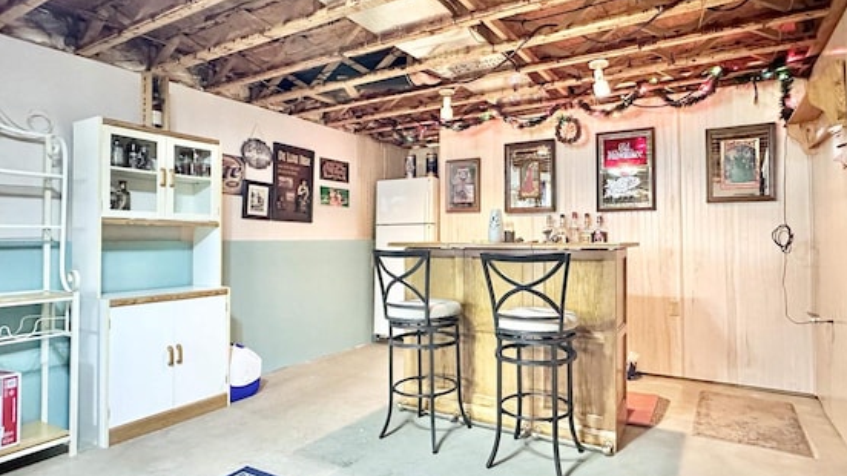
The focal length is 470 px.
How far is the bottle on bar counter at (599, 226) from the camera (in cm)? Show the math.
Edge pixels: (599, 213), (599, 243)
True span ≈ 28.8 cm
Span in pixels = 243 − 213 = 30 px
Distance from the camera = focal length × true span ÷ span in pixels = 470 × 28.8 ÷ 30 = 451.2 cm
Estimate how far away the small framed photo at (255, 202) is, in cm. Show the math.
Edge pixels: (256, 181), (256, 219)
True span ≈ 36.0 cm
Span in pixels = 219 − 181 = 38 px
Distance from the camera = focal length × true span ÷ span in pixels = 470 × 36.0 ÷ 38 = 445.3 cm
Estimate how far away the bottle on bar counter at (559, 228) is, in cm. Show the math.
Edge pixels: (562, 212), (559, 243)
True span ≈ 30.5 cm
Span in pixels = √((562 − 559)² + (243 − 212)²) = 31 px
Distance from the camera = focal length × true span ÷ span in pixels = 470 × 30.5 ÷ 31 = 462.4 cm
